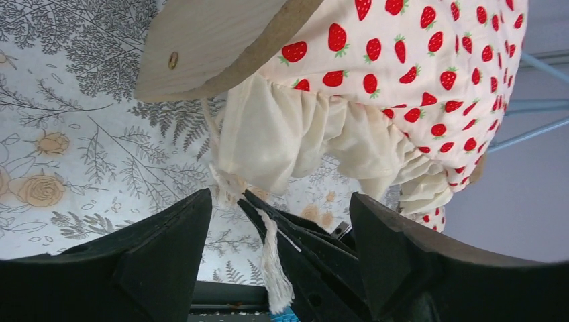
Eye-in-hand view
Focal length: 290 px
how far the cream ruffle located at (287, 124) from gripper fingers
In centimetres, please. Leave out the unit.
7.2
